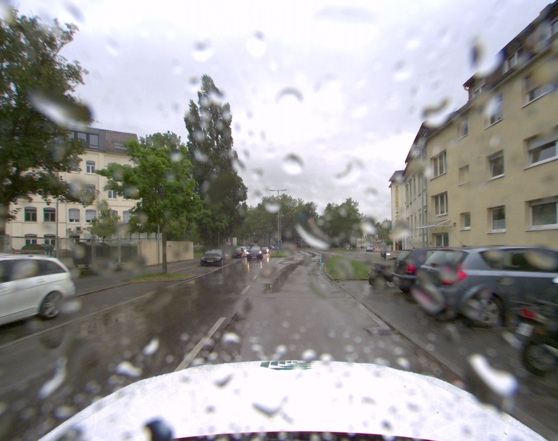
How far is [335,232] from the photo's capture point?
75137mm

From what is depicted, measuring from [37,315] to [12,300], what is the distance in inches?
32.2

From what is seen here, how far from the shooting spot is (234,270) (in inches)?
1508

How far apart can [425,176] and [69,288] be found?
24264 millimetres

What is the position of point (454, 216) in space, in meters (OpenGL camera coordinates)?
(10.75, 0.21, -18.91)

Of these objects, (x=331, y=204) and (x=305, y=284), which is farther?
(x=331, y=204)

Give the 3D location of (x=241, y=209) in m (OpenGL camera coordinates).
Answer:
(-7.12, 1.89, -60.06)

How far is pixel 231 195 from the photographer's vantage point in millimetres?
58033

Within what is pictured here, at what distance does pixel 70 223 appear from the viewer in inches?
1792

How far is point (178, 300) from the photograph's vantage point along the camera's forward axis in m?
8.91

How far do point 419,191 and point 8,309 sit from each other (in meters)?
27.6

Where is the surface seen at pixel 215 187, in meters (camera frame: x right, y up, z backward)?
(-11.58, 5.75, -56.72)

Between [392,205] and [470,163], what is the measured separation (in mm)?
44036

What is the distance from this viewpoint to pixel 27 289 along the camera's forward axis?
20.0 feet

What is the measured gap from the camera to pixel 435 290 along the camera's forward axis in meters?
5.87

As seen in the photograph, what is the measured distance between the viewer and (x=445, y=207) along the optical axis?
20240mm

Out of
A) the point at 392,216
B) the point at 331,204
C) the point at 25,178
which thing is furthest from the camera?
the point at 331,204

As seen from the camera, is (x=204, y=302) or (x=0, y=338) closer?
(x=0, y=338)

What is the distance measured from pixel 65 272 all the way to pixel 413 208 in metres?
31.3

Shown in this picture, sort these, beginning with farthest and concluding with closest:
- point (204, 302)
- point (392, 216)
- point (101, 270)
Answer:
point (392, 216) > point (101, 270) > point (204, 302)

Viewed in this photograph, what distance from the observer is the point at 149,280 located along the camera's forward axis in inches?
550

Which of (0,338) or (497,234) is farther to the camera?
(497,234)

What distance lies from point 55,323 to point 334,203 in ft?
232
